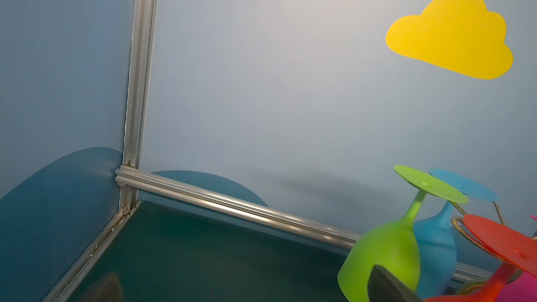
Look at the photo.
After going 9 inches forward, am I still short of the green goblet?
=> Nope.
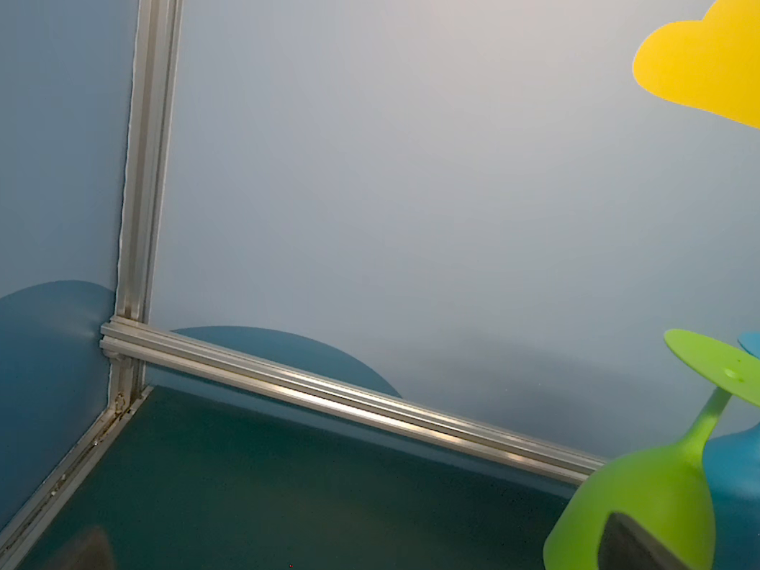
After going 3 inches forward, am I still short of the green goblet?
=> Yep.
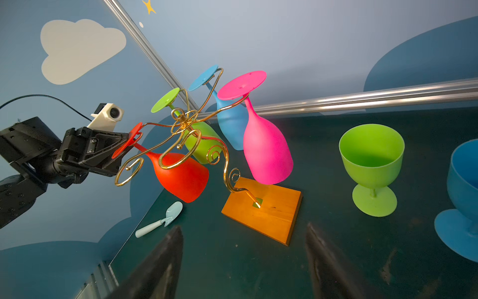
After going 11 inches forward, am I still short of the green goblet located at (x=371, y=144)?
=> Nope.
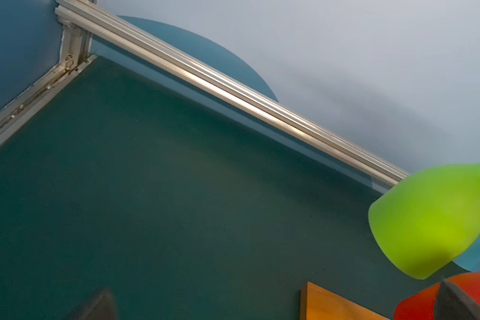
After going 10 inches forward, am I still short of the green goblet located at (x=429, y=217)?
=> Nope.
